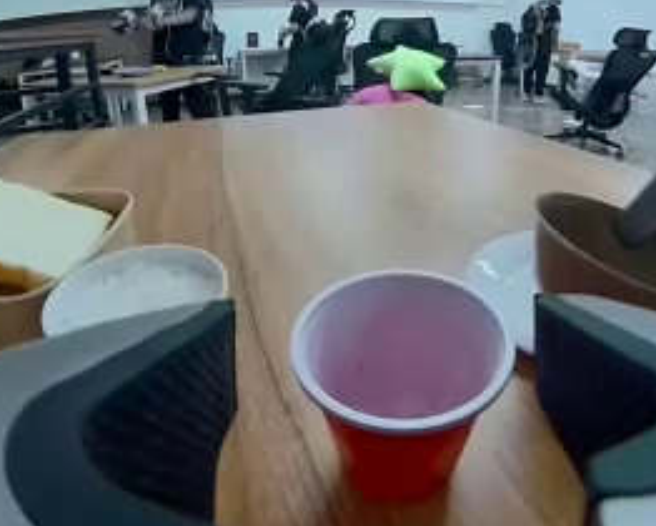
1. Give an estimate of the distance between the surface at (x=301, y=394) and the surface at (x=364, y=236). No need to be exact.
17 cm
2. What's the depth to the surface at (x=642, y=151)? No need to be exact.
253 cm
3. Give a pixel on a small white bowl, and its distance along the optical axis in cm.
(x=131, y=289), 24 cm
